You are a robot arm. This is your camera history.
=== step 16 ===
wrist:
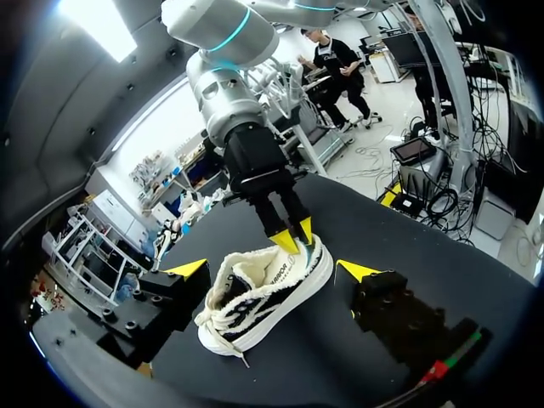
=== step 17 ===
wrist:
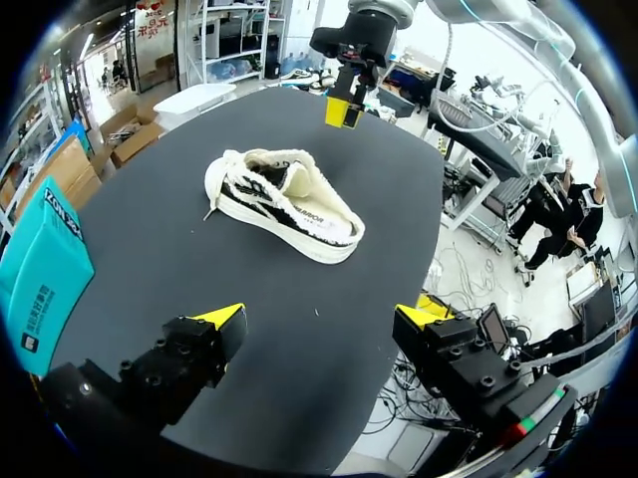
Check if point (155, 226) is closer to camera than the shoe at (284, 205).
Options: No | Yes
No
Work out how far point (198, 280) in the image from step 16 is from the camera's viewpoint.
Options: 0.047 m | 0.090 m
0.090 m
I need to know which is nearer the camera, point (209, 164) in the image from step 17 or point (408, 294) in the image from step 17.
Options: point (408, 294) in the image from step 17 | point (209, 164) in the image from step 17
point (408, 294) in the image from step 17
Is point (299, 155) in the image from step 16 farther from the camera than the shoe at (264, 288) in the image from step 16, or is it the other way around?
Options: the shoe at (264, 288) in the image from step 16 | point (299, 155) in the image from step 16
point (299, 155) in the image from step 16
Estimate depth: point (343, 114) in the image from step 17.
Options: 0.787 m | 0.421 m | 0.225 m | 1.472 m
0.225 m
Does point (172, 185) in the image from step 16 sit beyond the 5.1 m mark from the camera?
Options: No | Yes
No
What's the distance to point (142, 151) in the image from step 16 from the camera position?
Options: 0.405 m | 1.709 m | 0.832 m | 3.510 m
3.510 m
